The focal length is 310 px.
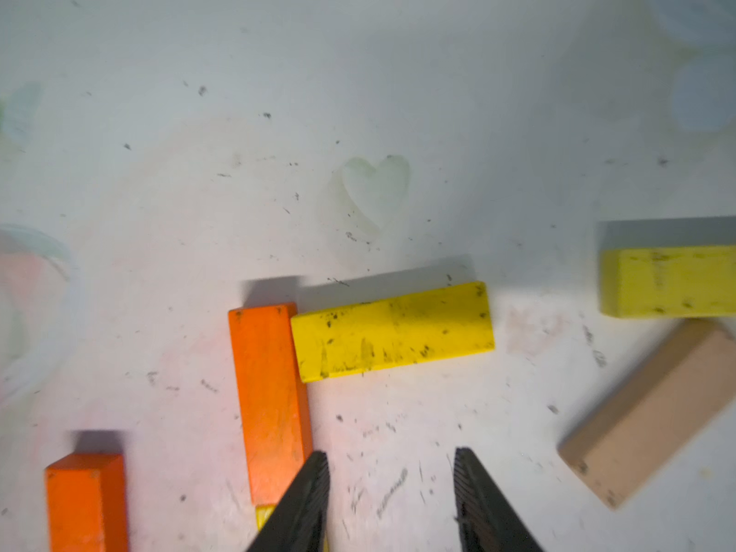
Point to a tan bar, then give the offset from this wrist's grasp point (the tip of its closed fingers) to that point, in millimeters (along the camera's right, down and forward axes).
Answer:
(658,411), offset (125, 3, 37)

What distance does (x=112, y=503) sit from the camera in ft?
0.526

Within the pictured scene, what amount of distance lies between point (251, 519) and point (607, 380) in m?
0.192

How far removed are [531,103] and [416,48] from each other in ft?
0.196

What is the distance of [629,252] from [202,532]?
0.245 metres

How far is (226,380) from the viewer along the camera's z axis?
0.162m

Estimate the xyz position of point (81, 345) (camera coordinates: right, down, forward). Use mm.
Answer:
(-150, 34, 170)

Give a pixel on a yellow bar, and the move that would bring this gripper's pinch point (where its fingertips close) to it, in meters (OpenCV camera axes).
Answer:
[392,333], offset (0.006, -0.029, 0.044)

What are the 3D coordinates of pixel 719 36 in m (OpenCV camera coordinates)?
(0.160, -0.102, 0.136)

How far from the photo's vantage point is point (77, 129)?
0.167 metres

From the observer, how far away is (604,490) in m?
0.133

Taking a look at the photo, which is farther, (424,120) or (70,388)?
(70,388)

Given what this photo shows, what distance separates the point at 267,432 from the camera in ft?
0.474

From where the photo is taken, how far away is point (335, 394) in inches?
6.11

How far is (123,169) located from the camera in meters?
0.165

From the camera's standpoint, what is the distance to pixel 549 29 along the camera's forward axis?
143mm

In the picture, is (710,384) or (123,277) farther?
(123,277)

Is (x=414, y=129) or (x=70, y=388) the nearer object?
(x=414, y=129)

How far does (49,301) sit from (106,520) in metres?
0.107
